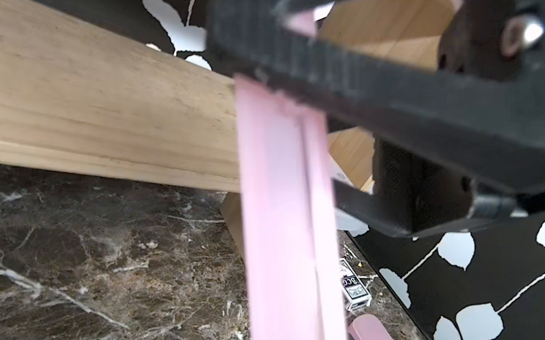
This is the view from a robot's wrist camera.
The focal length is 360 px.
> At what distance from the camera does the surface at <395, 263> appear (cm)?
82.3 cm.
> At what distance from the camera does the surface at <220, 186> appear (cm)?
31.4 cm.
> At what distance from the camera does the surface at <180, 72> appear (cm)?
42.0 cm.
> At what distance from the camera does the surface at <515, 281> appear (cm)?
63.6 cm.
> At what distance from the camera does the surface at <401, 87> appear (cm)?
7.3 cm.
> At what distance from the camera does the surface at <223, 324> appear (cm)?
46.3 cm.
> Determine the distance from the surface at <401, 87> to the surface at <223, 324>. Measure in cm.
44.8 cm.
